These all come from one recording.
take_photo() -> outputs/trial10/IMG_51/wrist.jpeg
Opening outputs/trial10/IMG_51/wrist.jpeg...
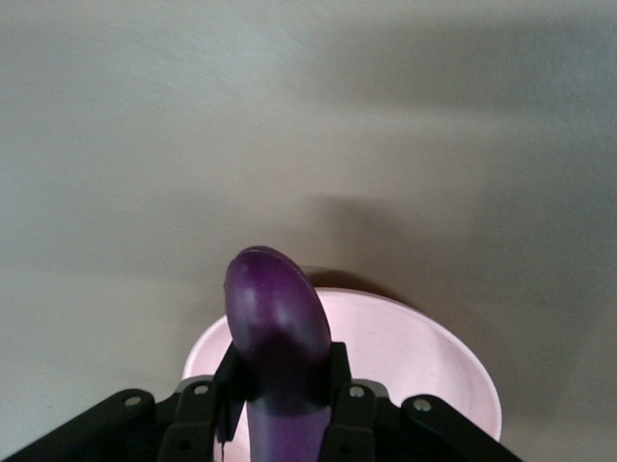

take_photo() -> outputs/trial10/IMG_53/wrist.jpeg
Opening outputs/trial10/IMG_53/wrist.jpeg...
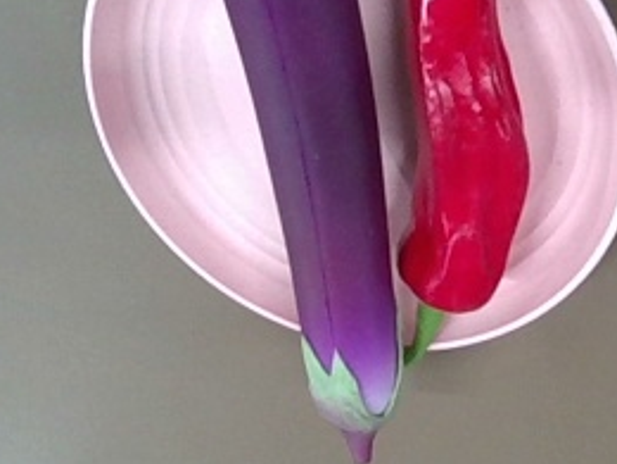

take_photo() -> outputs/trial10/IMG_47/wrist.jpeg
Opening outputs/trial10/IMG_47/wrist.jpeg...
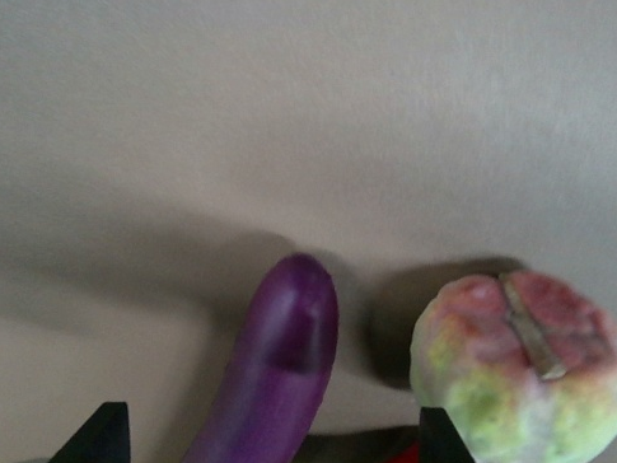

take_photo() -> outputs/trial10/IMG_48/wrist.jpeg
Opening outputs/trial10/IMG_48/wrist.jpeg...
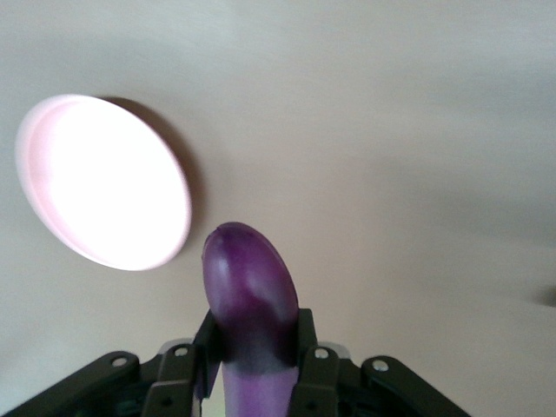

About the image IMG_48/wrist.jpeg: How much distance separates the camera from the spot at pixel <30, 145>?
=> The camera is 357 millimetres from the spot at pixel <30, 145>.
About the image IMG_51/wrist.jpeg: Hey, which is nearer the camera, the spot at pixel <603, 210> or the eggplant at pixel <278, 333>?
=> The eggplant at pixel <278, 333> sits closer.
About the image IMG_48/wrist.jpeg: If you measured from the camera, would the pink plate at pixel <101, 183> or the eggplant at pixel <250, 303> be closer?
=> Should be the eggplant.
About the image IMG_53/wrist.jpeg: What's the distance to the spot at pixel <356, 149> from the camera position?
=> Its depth is about 289 millimetres.
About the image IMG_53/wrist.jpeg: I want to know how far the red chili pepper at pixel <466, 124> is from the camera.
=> That's 279 millimetres.
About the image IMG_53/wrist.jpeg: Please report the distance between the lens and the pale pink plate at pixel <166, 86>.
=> Around 349 millimetres.
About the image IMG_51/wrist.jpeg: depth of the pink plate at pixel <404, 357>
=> It's 230 millimetres away.
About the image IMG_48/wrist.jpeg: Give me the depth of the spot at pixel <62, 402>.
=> I'd say 91 millimetres.
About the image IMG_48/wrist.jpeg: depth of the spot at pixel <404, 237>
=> The depth is 336 millimetres.
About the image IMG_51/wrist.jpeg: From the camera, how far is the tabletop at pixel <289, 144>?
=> Looks like 195 millimetres.
